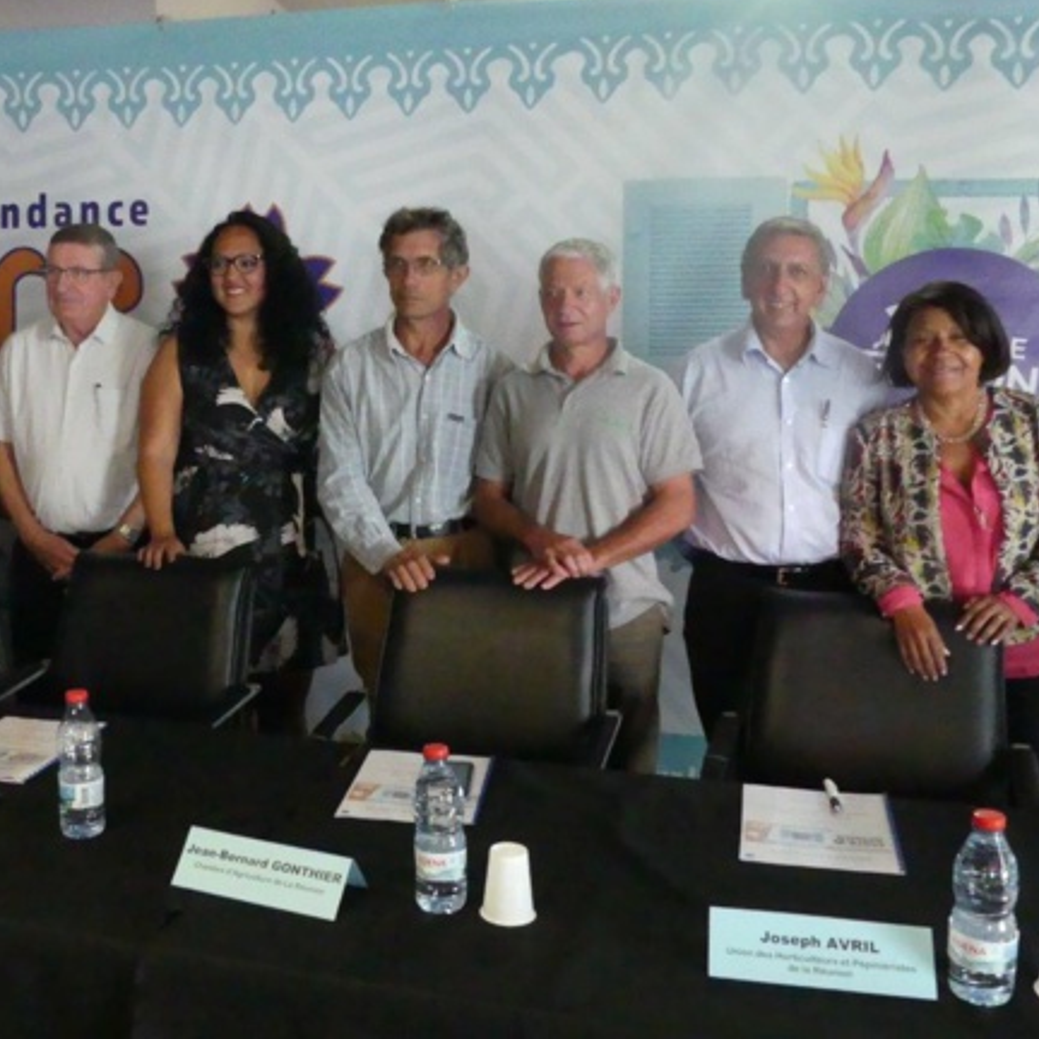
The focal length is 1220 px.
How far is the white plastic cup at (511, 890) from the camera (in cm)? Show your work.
Edges: (500, 841), (509, 928)
Actual size ≈ 10.1 cm
Size in pixels = √((509 - 500)² + (928 - 841)²) = 87 px
Distance = focal length × actual size / size in pixels = 1220 × 10.1 / 87 = 141.6 cm
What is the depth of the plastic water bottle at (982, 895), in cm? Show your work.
Edges: (990, 809), (979, 1007)
Actual size ≈ 20.7 cm
Size in pixels = √((990 - 979)² + (1007 - 809)²) = 198 px
Distance = focal length × actual size / size in pixels = 1220 × 20.7 / 198 = 127.5 cm
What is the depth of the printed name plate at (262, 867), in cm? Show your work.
Edges: (178, 856), (344, 889)
Actual size ≈ 20.8 cm
Size in pixels = √((344 - 178)² + (889 - 856)²) = 169 px
Distance = focal length × actual size / size in pixels = 1220 × 20.8 / 169 = 150.2 cm
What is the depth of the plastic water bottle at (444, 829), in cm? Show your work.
Edges: (439, 742), (438, 915)
Actual size ≈ 20.3 cm
Size in pixels = √((439 - 438)² + (915 - 742)²) = 173 px
Distance = focal length × actual size / size in pixels = 1220 × 20.3 / 173 = 143.2 cm
